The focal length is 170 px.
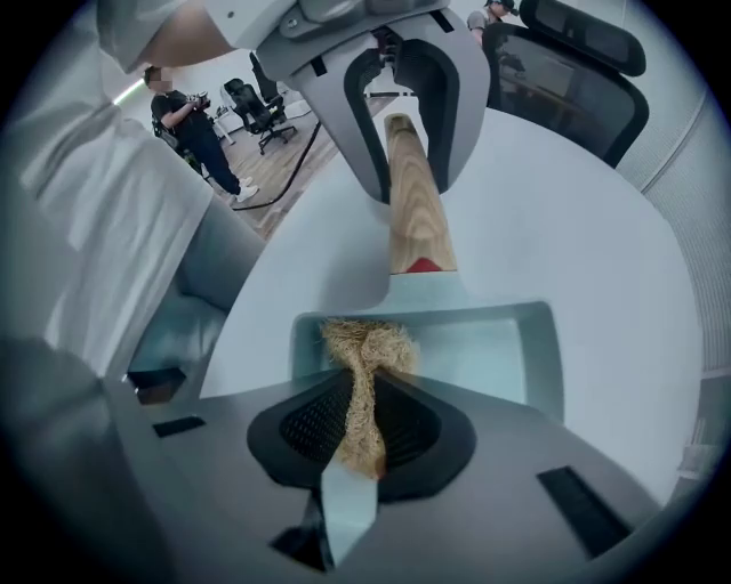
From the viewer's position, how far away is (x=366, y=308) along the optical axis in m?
0.136

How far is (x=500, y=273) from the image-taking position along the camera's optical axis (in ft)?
0.404

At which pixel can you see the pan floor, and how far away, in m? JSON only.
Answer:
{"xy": [491, 343], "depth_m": 0.103}

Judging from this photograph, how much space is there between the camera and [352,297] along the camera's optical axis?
0.141m

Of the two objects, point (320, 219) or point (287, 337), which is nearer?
point (287, 337)

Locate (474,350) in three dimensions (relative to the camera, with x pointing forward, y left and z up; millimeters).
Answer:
(104, -73, -43)

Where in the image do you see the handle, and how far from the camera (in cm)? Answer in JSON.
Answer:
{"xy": [411, 207], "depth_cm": 9.8}

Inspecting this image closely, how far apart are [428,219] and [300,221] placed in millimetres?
147

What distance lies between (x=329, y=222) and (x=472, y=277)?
5.73 inches

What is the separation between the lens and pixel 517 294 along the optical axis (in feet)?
0.374

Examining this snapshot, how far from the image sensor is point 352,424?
0.090 m

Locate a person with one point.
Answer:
(189, 115)

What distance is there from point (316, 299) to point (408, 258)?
88 mm

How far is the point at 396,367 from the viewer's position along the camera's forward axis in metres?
0.107

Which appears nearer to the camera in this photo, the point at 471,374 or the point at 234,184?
the point at 471,374

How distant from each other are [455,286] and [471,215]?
10.2cm

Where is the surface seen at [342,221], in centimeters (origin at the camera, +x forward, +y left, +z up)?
(17.0, 2.7, 6.8)

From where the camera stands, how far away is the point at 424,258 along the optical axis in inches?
3.79

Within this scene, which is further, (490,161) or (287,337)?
(490,161)

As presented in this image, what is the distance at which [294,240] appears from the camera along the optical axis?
0.577 ft
